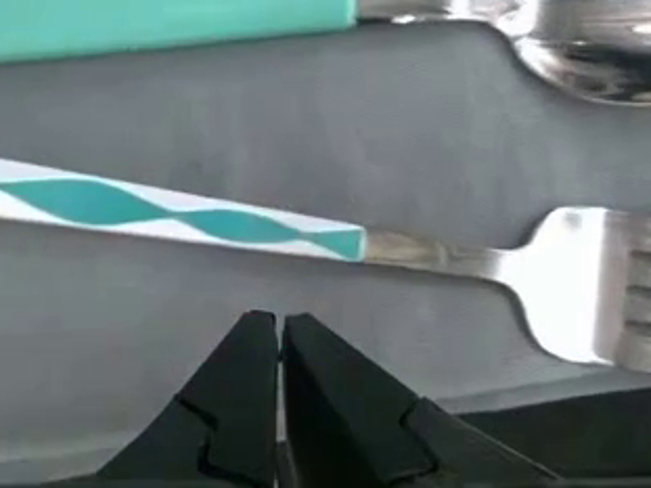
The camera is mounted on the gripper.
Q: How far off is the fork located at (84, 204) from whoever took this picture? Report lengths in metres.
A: About 0.125 metres from the camera.
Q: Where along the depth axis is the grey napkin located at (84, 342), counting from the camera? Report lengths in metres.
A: Somewhere near 0.138 metres.
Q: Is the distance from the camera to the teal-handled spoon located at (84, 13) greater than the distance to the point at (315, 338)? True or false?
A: True.
